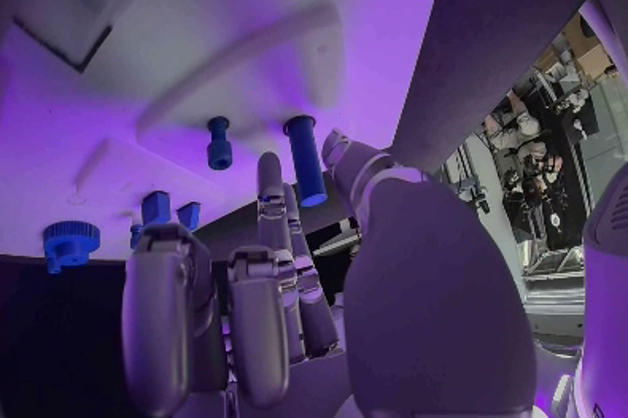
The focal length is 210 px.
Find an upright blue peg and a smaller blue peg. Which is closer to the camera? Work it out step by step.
Upright blue peg: pixel (304, 159), depth ≈ 11.5 cm
Smaller blue peg: pixel (221, 142), depth ≈ 9.1 cm
Compare the depths: 9.1 < 11.5
Answer: smaller blue peg
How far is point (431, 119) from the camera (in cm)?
21.1
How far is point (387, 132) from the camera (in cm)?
19.4
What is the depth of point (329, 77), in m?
0.10
